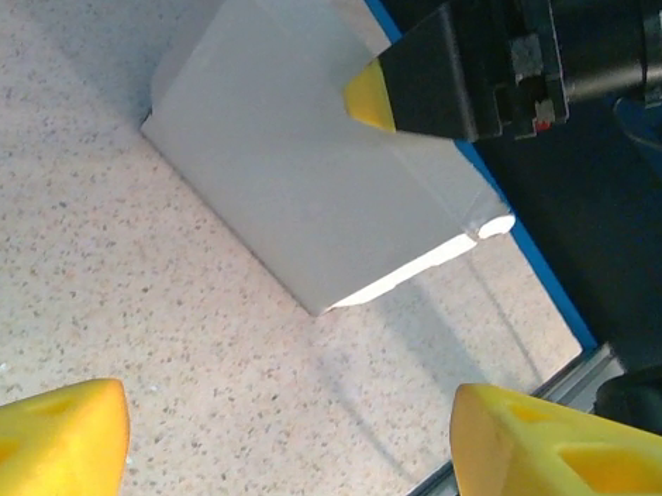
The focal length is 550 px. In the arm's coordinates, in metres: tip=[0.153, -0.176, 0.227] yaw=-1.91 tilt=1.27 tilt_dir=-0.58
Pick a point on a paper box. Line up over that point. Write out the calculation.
Paper box: at (296, 155)
Where the gripper would land: below the image
Offset right in the image ≈ 0.089 m
Offset up in the image ≈ 0.216 m
Image right, in the arm's axes = (cos(yaw), sin(yaw)) = (cos(-1.91), sin(-1.91)) = (-0.333, -0.943)
Image up, in the arm's axes = (-sin(yaw), cos(yaw)) = (0.943, -0.333)
Move = offset right × image right + offset up × image up = 0.089 × (-0.333, -0.943) + 0.216 × (0.943, -0.333) = (0.174, -0.156) m
New position = tip + move = (0.153, -0.176) + (0.174, -0.156) = (0.327, -0.332) m
Length of the move = √(0.174² + (-0.156)²) = 0.234 m
Already lined up (within 0.02 m)? 0.234 ≥ 0.02, so no
